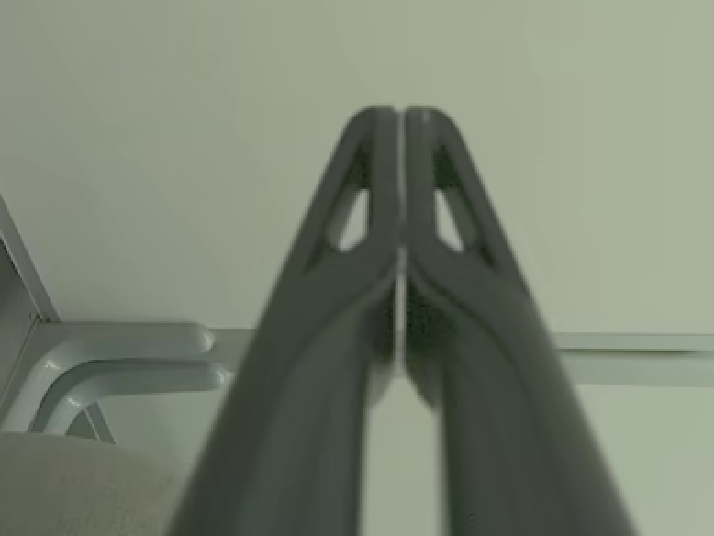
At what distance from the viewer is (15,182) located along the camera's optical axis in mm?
797

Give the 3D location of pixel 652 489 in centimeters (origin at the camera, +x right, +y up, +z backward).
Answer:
(31.9, -23.1, -101.0)

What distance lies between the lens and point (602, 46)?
63.2 centimetres

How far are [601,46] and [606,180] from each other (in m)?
0.136

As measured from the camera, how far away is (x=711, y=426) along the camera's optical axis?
916mm

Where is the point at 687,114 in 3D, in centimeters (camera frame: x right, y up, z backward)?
(25.4, 11.7, -66.7)

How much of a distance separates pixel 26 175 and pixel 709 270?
0.606m

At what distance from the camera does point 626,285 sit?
82.2 cm

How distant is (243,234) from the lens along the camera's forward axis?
82.4 centimetres

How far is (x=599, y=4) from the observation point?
60.5cm

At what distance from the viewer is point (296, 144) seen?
2.414 ft

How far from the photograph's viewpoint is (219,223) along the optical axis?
81.6 cm

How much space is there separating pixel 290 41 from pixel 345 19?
0.157ft

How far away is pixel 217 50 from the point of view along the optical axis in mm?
668

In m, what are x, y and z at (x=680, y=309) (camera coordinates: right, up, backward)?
(0.300, -0.036, -0.838)
